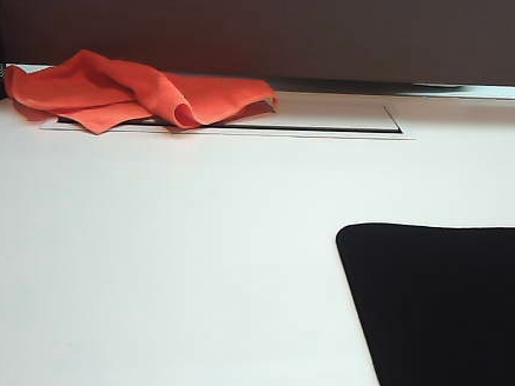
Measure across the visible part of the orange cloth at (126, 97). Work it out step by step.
Actual span ≈ 25.3 cm
Endpoints: (5, 76), (232, 116)
Apparent span = √((232 − 5)² + (116 − 76)²) = 230 px
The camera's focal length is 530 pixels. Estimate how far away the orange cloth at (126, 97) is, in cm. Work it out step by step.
Distance = focal length × actual span ÷ apparent span = 530 × 25.3 ÷ 230 = 58.3 cm
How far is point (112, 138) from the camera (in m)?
0.538
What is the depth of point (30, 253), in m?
0.368
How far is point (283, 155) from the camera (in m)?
0.541
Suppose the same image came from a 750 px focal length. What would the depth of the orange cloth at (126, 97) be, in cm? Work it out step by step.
Distance = focal length × actual span ÷ apparent span = 750 × 25.3 ÷ 230 = 82.5 cm
